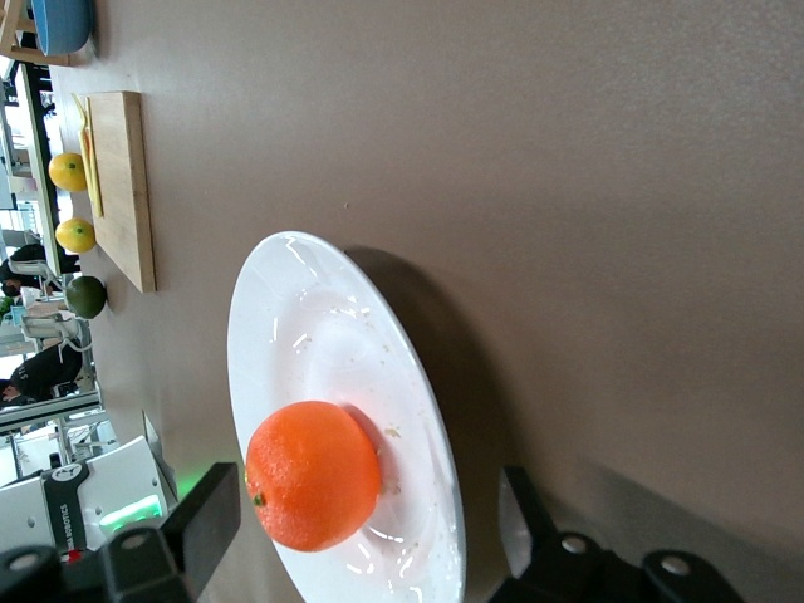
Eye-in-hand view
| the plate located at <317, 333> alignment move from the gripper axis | Left: 0.039 metres; up: 0.028 metres. |
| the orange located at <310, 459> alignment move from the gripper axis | Left: 0.033 metres; down: 0.021 metres. |
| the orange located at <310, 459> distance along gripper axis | 0.063 metres. |
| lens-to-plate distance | 0.282 metres. |
